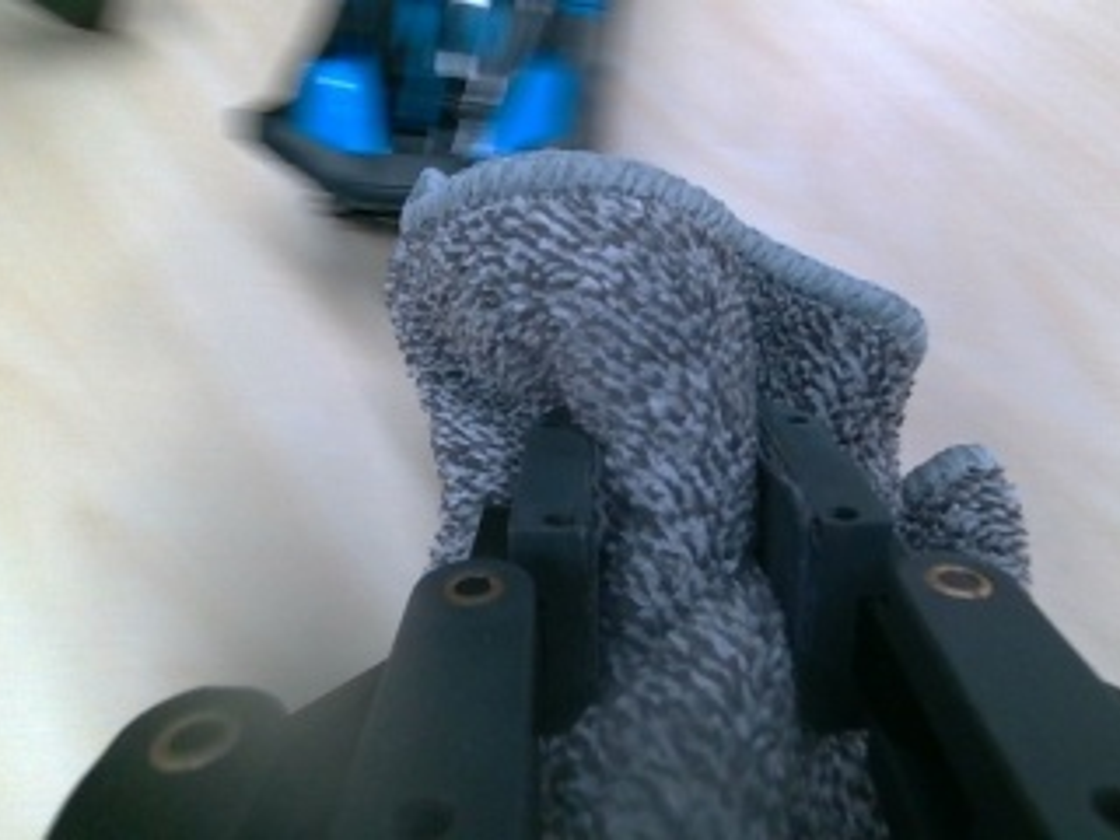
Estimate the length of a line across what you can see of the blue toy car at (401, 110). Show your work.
Actual size ≈ 6.8 cm
Edge pixels: (267, 110), (586, 110)
Apparent size = 586 − 267 = 319 px
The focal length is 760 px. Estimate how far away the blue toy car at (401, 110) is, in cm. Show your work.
Depth = focal length × actual size ÷ apparent size = 760 × 6.8 ÷ 319 = 16.2 cm
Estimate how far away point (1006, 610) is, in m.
0.064
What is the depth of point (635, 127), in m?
0.183
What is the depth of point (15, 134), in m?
0.190
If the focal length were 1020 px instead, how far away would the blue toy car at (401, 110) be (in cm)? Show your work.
Depth = focal length × actual size ÷ apparent size = 1020 × 6.8 ÷ 319 = 21.7 cm
